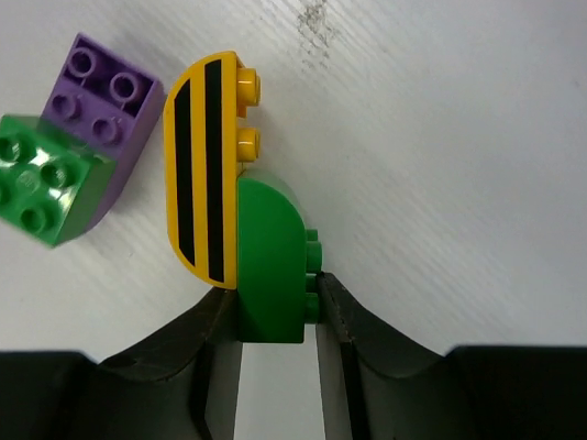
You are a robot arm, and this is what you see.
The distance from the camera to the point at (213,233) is 11.5 cm.
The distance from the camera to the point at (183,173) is 11.2 cm.
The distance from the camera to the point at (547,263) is 17.0 cm.
